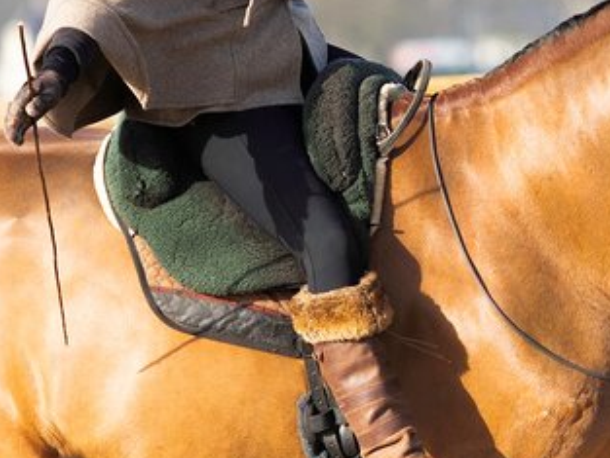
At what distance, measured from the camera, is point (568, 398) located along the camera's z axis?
8.24 metres

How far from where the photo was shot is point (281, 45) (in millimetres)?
8672

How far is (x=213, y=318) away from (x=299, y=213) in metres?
0.33

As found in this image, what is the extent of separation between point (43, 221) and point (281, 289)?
2.80ft

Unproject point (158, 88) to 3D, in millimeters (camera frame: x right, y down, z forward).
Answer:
(-300, -288, 8418)

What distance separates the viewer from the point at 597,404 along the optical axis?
325 inches

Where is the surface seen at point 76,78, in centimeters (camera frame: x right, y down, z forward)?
(-45, -29, 802)

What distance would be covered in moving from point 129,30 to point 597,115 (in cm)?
99

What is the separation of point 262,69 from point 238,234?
14.1 inches

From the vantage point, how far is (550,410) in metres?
8.25

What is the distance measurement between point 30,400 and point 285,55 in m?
1.02

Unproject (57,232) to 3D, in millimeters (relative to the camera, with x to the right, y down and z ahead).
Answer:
(-549, 9, 9094)

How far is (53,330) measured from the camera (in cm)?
898

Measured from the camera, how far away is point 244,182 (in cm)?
850

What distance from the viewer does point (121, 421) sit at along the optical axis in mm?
8831

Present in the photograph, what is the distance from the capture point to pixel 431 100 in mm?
8826

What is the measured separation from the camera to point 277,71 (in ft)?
28.4

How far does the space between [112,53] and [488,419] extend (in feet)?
3.56
